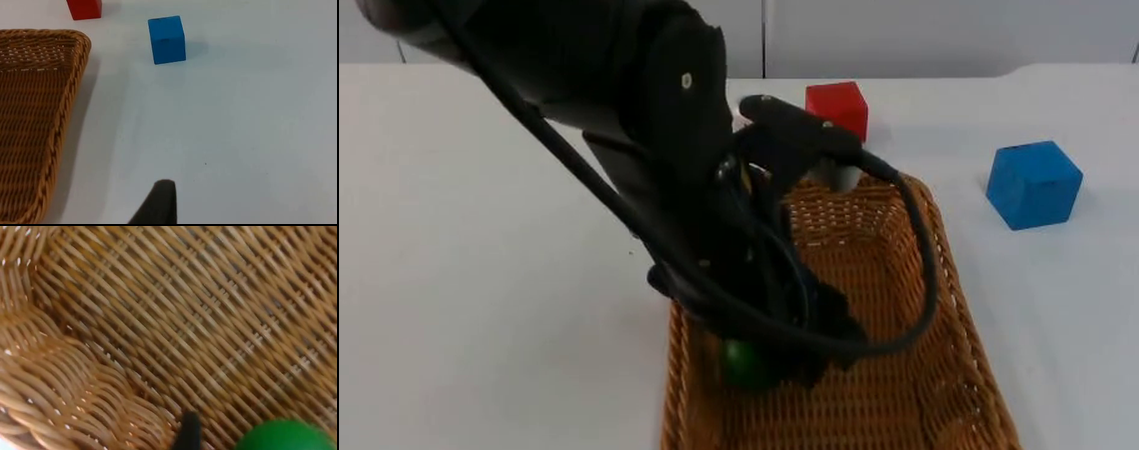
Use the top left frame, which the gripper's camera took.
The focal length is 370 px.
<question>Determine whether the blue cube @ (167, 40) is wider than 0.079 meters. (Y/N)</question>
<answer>N</answer>
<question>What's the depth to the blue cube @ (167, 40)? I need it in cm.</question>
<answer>52.7 centimeters</answer>
